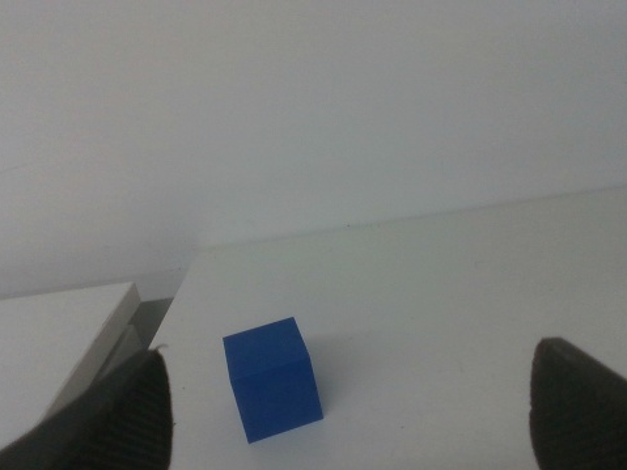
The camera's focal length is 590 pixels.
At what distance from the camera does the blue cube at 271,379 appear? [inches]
14.1 in

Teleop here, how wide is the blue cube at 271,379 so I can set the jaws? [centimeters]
4.8 cm

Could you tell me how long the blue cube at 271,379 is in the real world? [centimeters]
6.8 cm

